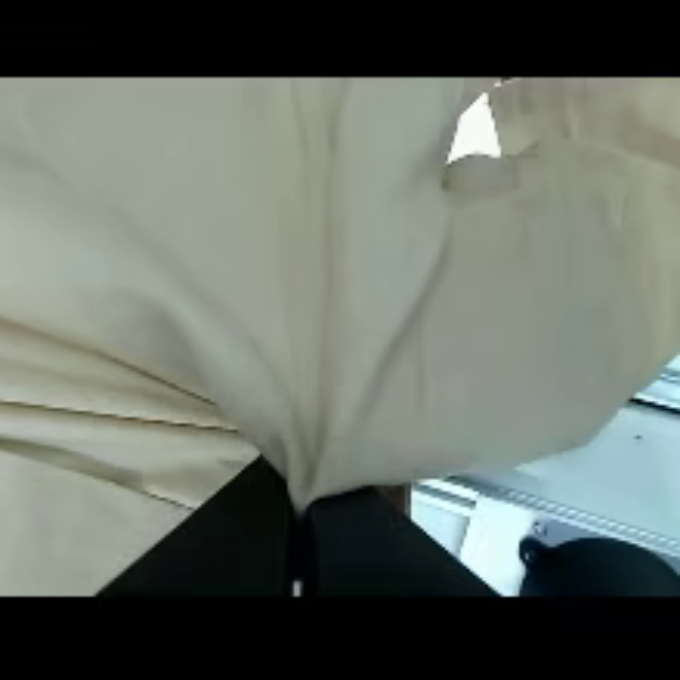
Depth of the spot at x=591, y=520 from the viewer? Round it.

0.45 m

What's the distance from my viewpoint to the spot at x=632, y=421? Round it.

0.43 m

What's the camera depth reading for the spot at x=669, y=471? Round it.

0.43 m

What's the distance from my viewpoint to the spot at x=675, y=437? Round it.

0.43 m

